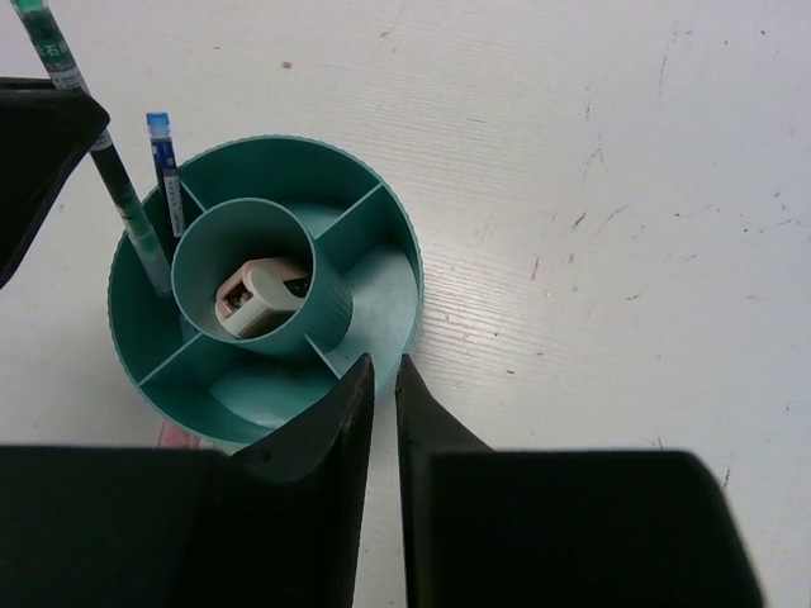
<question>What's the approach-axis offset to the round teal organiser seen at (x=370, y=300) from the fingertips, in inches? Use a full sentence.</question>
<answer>In the gripper's forward direction, the gap from the tips to the round teal organiser seen at (x=370, y=300) measures 4.3in.</answer>
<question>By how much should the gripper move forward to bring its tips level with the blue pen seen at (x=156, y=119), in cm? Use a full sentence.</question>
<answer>The remaining forward travel before the fingers are even with the blue pen seen at (x=156, y=119) is 12.5cm.</answer>
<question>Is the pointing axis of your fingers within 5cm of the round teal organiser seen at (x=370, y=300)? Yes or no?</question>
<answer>no</answer>
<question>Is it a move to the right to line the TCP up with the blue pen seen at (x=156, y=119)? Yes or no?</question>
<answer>no</answer>
